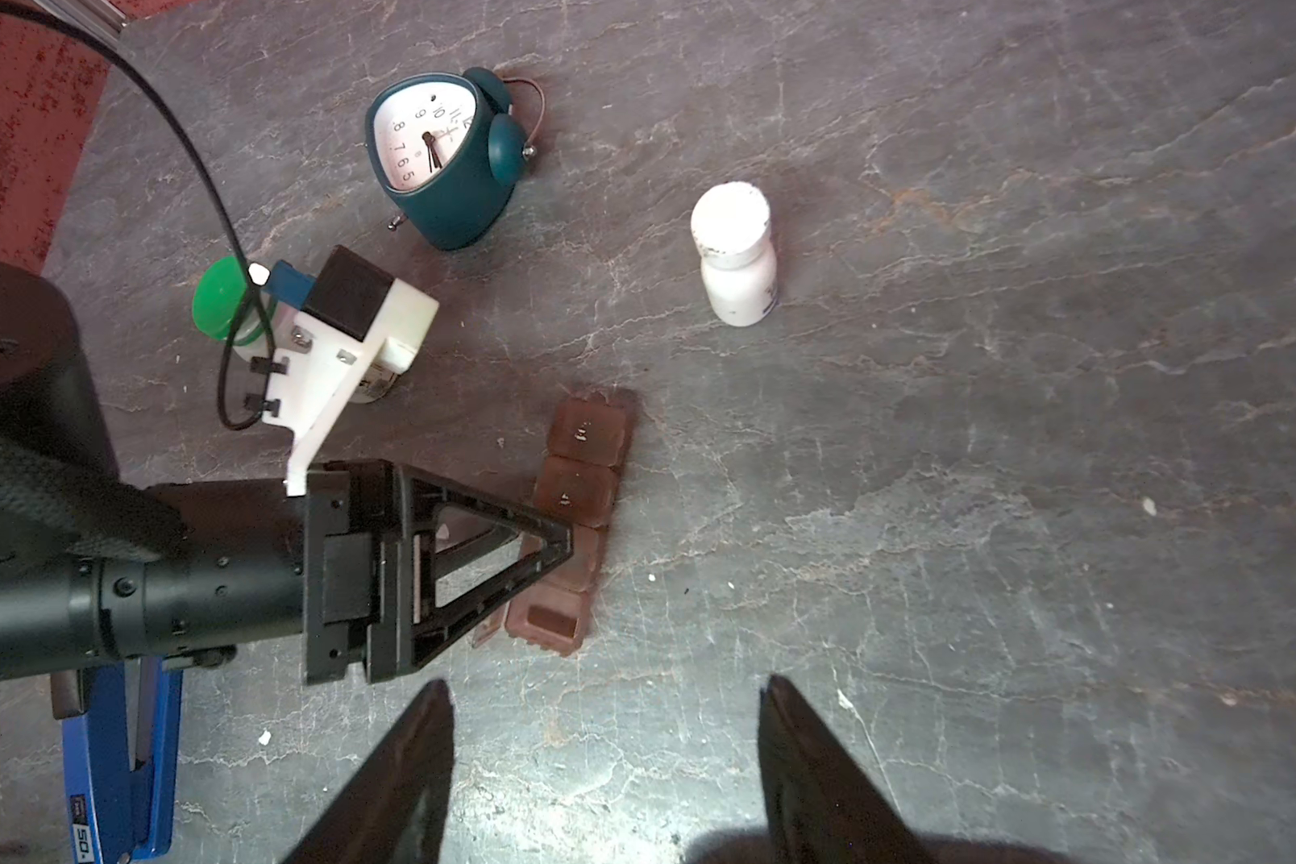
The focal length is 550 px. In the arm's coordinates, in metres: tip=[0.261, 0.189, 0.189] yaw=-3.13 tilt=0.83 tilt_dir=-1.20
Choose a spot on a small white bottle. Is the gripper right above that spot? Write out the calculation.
Small white bottle: at (733, 238)
Going straight down, the gripper lands at: (731, 632)
Gap right in the picture ≈ 0.023 m
Gap up in the picture ≈ 0.145 m
Picture right, in the arm's axes = (cos(yaw), sin(yaw)) = (cos(-3.13), sin(-3.13)) = (-1.000, -0.012)
Picture up, in the arm's axes = (-sin(yaw), cos(yaw)) = (0.012, -1.000)
Move = gap right × picture right + gap up × picture up = 0.023 × (-1.000, -0.012) + 0.145 × (0.012, -1.000) = (-0.021, -0.145) m
New position = tip + move = (0.261, 0.189) + (-0.021, -0.145) = (0.240, 0.044) m
Distance to move = √((-0.021)² + (-0.145)²) = 0.147 m
Lined up (within 0.02 m)? 0.147 ≥ 0.02, so no
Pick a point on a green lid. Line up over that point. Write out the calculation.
Green lid: at (222, 285)
Going straight down, the gripper lands at: (731, 632)
Gap right in the picture ≈ -0.216 m
Gap up in the picture ≈ 0.153 m
Picture right, in the arm's axes = (cos(yaw), sin(yaw)) = (cos(-3.13), sin(-3.13)) = (-1.000, -0.012)
Picture up, in the arm's axes = (-sin(yaw), cos(yaw)) = (0.012, -1.000)
Move = gap right × picture right + gap up × picture up = -0.216 × (-1.000, -0.012) + 0.153 × (0.012, -1.000) = (0.218, -0.150) m
New position = tip + move = (0.261, 0.189) + (0.218, -0.150) = (0.479, 0.039) m
Distance to move = √(0.218² + (-0.150)²) = 0.265 m
Lined up before moving (within 0.02 m)? 0.265 ≥ 0.02, so no
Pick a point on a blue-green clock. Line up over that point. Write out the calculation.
Blue-green clock: at (448, 147)
Going straight down, the gripper lands at: (731, 632)
Gap right in the picture ≈ -0.136 m
Gap up in the picture ≈ 0.252 m
Picture right, in the arm's axes = (cos(yaw), sin(yaw)) = (cos(-3.13), sin(-3.13)) = (-1.000, -0.012)
Picture up, in the arm's axes = (-sin(yaw), cos(yaw)) = (0.012, -1.000)
Move = gap right × picture right + gap up × picture up = -0.136 × (-1.000, -0.012) + 0.252 × (0.012, -1.000) = (0.139, -0.250) m
New position = tip + move = (0.261, 0.189) + (0.139, -0.250) = (0.400, -0.061) m
Distance to move = √(0.139² + (-0.250)²) = 0.286 m
Lined up before moving (within 0.02 m)? 0.286 ≥ 0.02, so no
